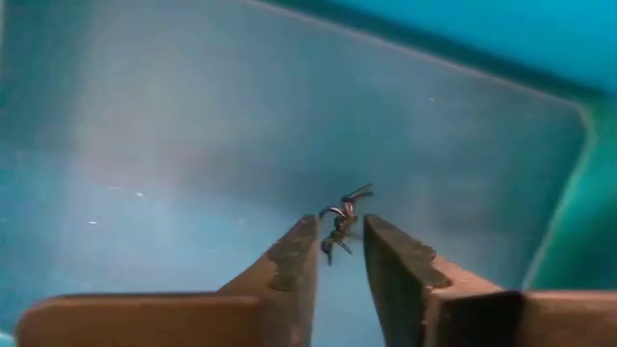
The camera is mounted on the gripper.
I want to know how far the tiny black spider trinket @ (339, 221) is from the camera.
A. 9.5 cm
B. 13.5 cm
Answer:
B
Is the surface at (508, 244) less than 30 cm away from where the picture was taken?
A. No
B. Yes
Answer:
B
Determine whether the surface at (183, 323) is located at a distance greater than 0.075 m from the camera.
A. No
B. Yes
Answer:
A
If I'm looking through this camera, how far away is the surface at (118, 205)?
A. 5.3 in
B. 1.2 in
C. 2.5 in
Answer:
A
